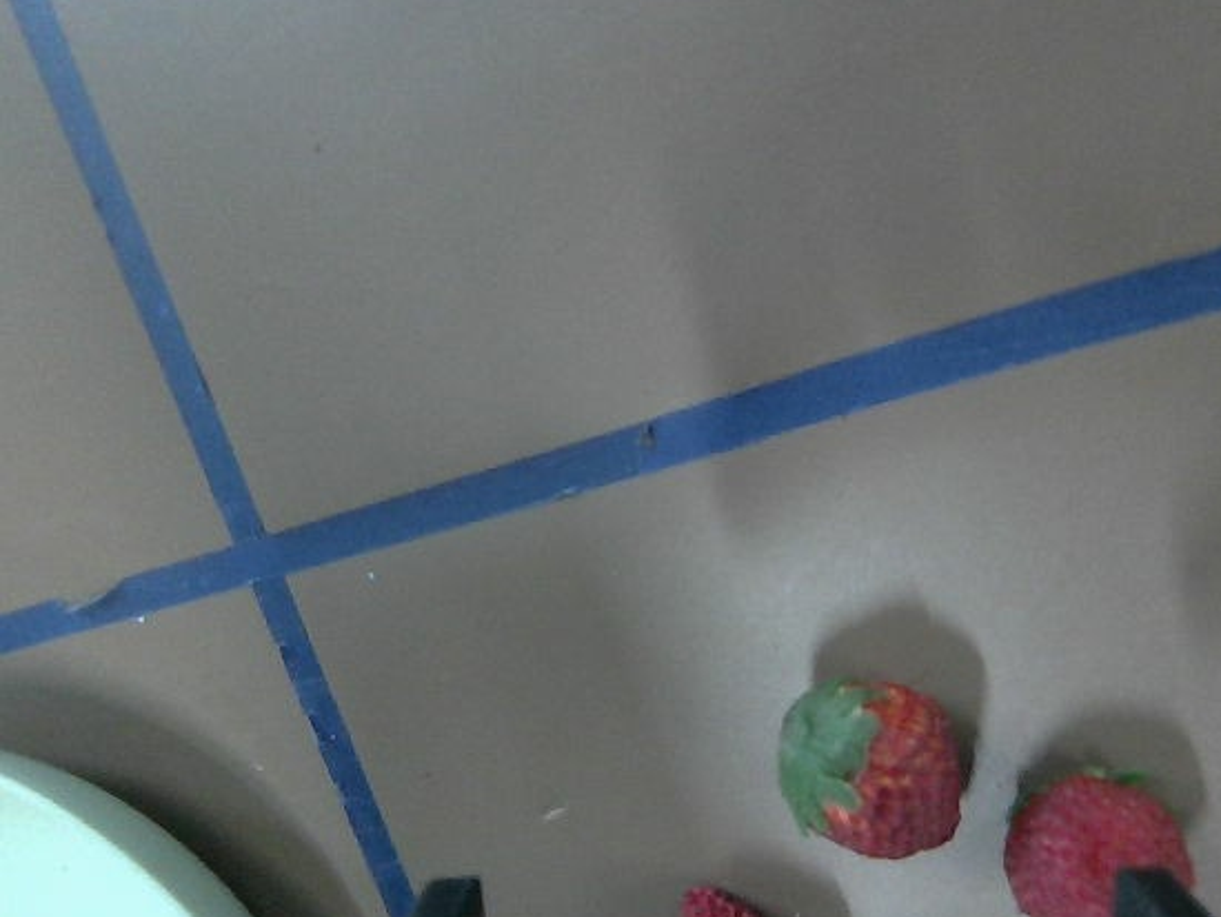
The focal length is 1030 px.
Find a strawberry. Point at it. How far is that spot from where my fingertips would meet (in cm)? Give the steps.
Where the fingertips would meet: at (791, 896), depth ~ 16.0 cm
Strawberry: at (871, 776), depth ~ 18.1 cm
Ahead = object depth - fingertip depth = 18.1 - 16.0 = 2.1 cm
Right of the fingertips ~ 1.5 cm
Down from the fingertips ~ -1.4 cm
Total distance = sqrt(ahead**2 + right**2 + down**2) = sqrt(2.1**2 + 1.5**2 + (-1.4)**2) = 2.9 cm
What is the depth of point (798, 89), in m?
0.174
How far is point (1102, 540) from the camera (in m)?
0.181
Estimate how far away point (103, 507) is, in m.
0.242
